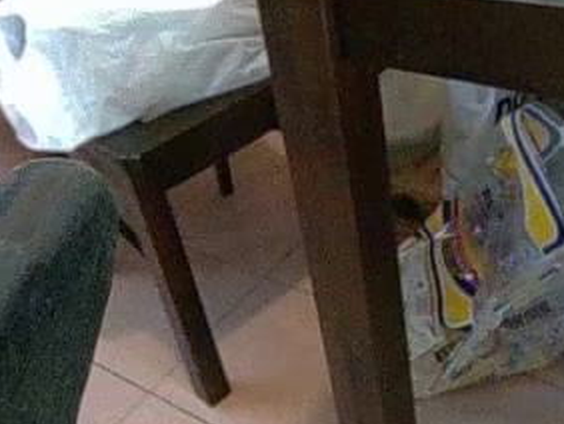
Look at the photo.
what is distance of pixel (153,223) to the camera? 93.7 cm.
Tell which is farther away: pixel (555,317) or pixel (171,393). Pixel (171,393).
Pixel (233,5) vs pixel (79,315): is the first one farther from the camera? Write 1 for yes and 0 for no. 1
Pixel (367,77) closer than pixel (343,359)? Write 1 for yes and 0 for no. 1
